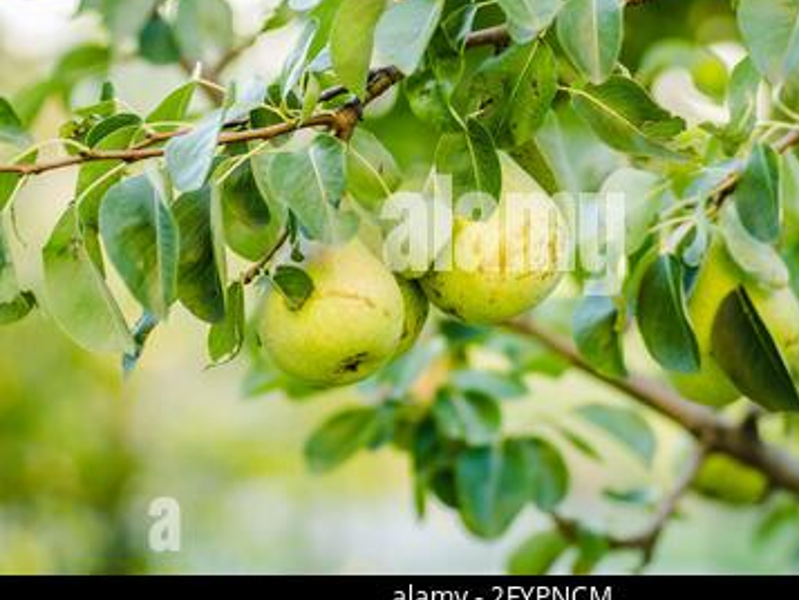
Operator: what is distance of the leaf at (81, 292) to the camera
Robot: It's about 38.1 inches away.
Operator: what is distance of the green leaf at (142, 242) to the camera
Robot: It's about 36.1 inches away.
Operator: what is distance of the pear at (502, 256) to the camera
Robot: It's about 39.2 inches away.
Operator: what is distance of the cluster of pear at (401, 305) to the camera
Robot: It's about 39.0 inches away.
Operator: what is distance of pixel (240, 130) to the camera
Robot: It's about 38.1 inches away.
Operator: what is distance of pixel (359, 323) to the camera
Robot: It's about 38.2 inches away.
